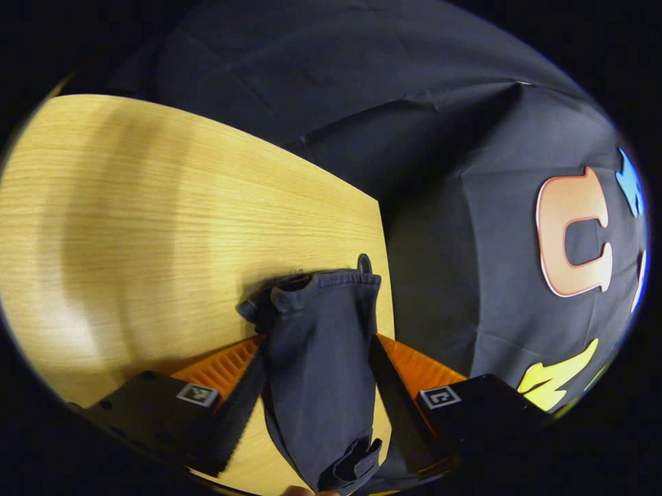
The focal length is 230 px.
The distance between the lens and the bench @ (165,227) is 112 millimetres.
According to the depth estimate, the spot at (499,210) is 325 millimetres from the camera.
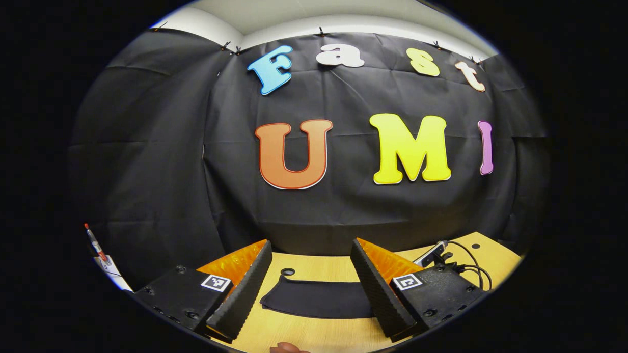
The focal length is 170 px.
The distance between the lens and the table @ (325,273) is 530 millimetres.
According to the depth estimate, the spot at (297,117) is 633 millimetres from the camera.
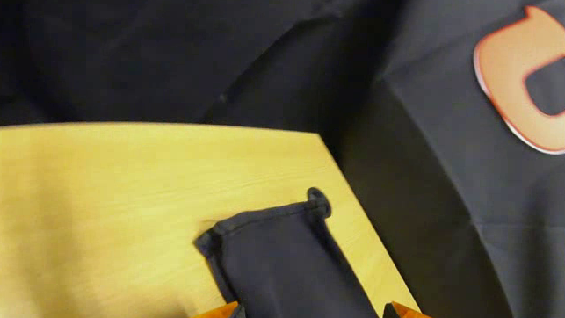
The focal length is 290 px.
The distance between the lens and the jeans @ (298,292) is 289 millimetres.
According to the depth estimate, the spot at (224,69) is 661 millimetres from the camera.
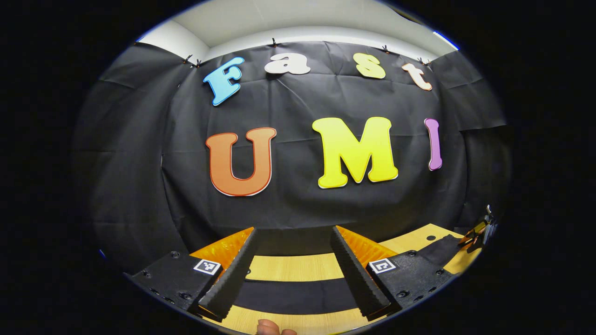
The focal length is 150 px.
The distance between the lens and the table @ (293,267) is 511 millimetres.
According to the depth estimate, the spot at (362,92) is 577 millimetres from the camera.
